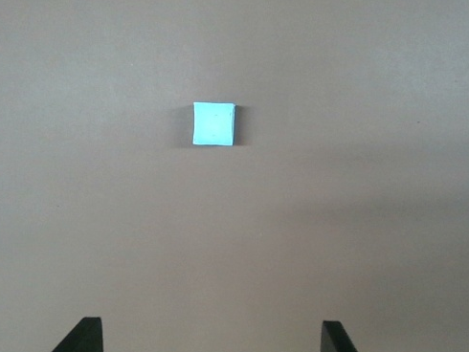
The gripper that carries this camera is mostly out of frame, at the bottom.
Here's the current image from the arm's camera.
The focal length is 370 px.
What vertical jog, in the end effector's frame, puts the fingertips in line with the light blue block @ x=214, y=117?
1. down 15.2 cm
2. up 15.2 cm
2
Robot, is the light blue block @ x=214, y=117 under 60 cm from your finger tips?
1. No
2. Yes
2
